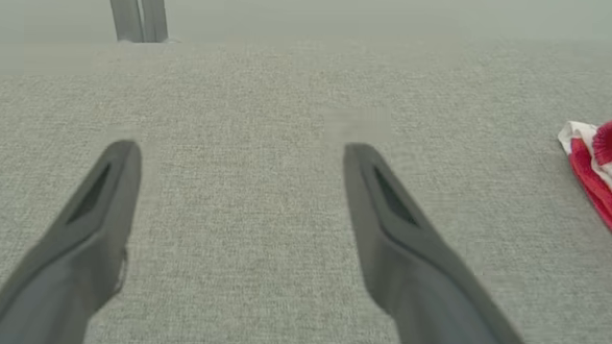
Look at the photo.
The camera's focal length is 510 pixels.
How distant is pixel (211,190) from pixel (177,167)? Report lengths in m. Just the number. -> 0.027
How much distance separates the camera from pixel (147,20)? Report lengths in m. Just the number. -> 0.703
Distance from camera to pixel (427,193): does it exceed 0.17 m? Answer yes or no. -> yes
